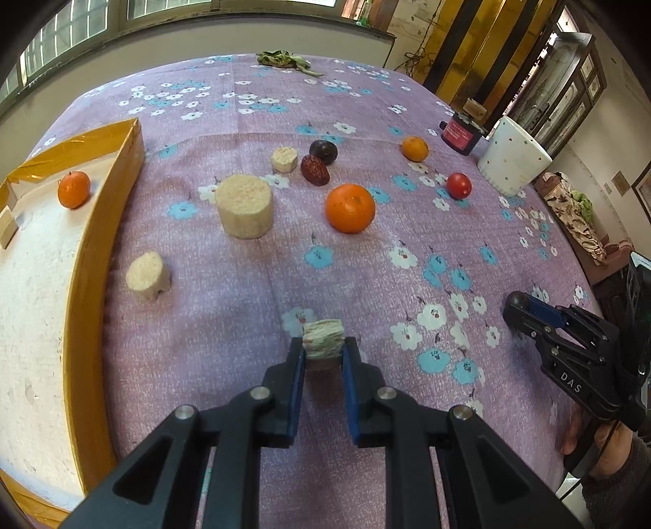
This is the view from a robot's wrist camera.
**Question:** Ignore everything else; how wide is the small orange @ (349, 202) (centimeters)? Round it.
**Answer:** 3 cm

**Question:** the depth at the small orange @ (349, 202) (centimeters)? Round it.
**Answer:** 16 cm

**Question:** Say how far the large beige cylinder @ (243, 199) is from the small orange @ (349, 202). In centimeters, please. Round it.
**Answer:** 7 cm

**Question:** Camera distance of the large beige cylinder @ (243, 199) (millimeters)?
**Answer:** 141 mm

